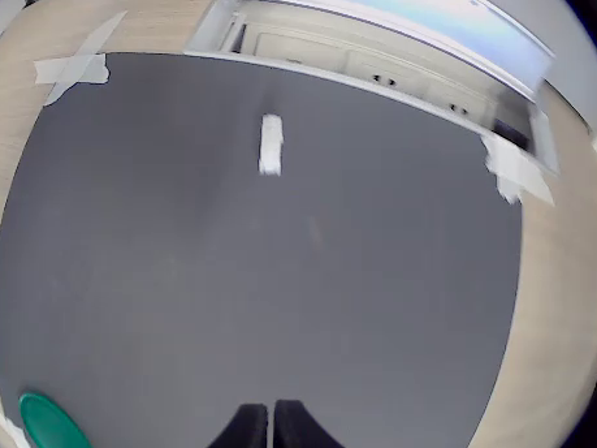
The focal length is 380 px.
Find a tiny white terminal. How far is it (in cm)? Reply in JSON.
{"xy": [272, 145], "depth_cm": 20.2}
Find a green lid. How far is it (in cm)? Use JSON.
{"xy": [59, 435], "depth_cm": 15.3}
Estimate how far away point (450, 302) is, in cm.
19.9
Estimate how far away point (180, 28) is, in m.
0.246
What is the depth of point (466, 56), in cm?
27.0
